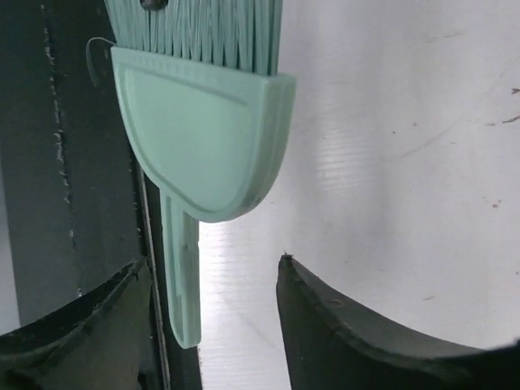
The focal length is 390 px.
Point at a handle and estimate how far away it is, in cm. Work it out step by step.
Location: (180, 225)
Endpoints: (165, 270), (198, 268)
Size in the image = √((198 - 165)² + (270 - 268)²) = 33 px
Actual size ≈ 1.4 cm
Distance from the camera = focal length × actual size / size in the image = 390 × 1.4 / 33 = 16.5 cm
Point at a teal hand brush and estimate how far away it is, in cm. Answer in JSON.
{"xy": [206, 94], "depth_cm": 10.9}
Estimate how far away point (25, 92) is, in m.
0.342
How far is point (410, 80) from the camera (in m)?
0.259
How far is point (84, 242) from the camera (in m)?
0.332
